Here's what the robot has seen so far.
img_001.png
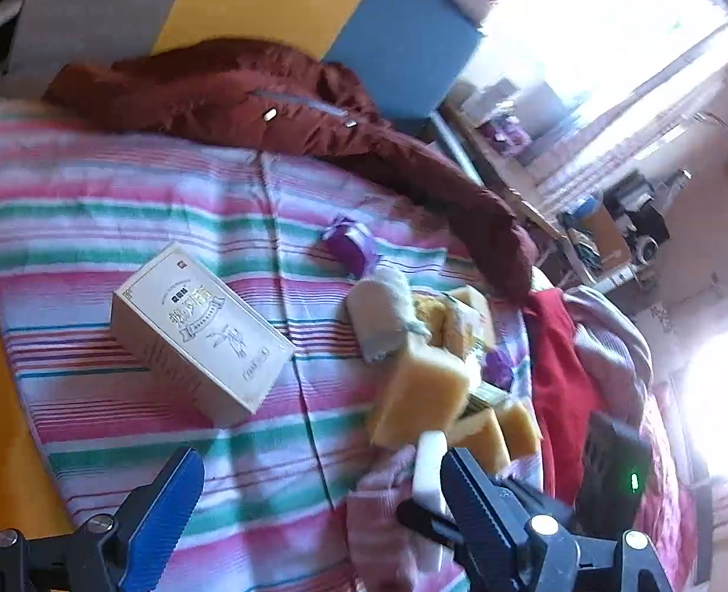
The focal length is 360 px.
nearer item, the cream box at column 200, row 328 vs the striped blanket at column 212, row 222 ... cream box
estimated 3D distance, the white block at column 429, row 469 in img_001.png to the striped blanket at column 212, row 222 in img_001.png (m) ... 0.253
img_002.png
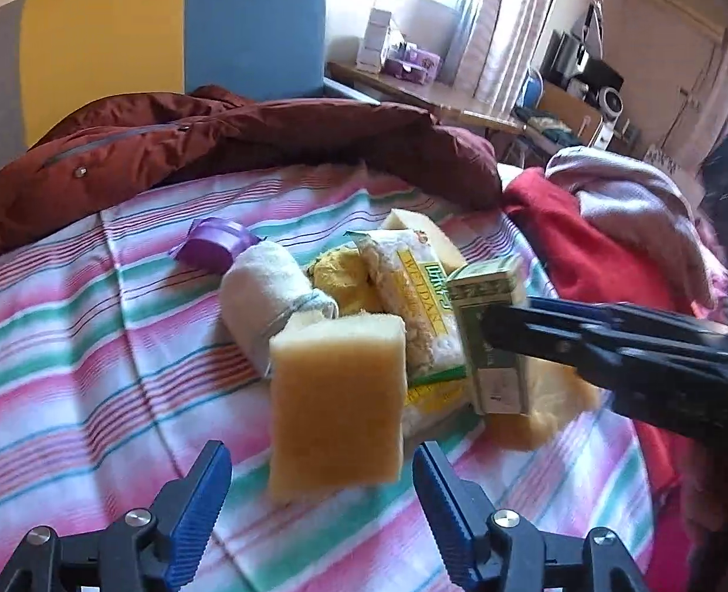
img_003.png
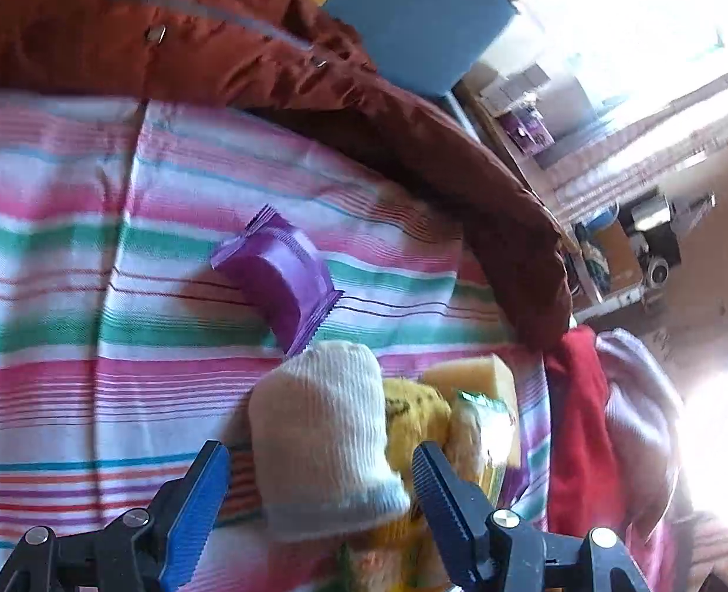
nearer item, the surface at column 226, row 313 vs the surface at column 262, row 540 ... surface at column 262, row 540
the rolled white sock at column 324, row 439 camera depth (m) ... 0.117
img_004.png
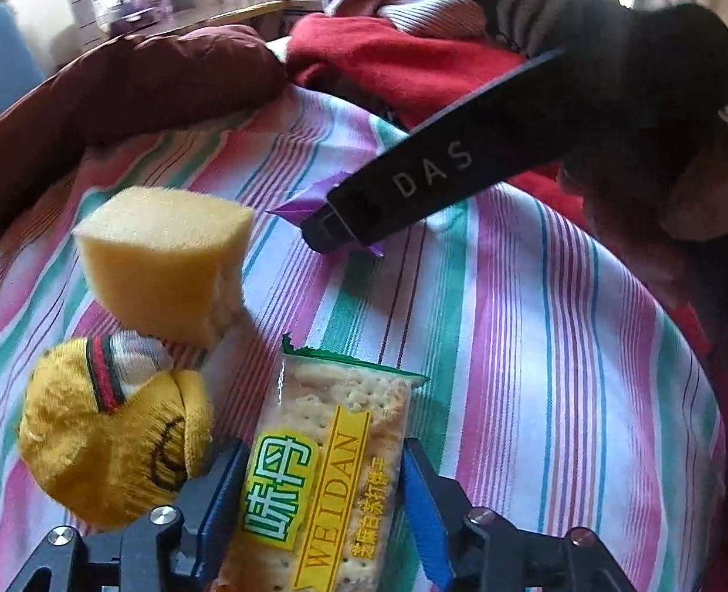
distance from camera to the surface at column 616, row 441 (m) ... 0.127
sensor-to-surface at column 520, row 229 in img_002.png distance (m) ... 0.425
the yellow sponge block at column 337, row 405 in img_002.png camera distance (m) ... 0.137
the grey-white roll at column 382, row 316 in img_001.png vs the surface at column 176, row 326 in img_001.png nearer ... surface at column 176, row 326 in img_001.png
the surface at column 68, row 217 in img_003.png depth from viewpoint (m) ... 0.122
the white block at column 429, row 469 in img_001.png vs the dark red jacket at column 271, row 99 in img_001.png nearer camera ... white block
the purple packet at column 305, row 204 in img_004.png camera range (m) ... 0.164
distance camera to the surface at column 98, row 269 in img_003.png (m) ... 0.121
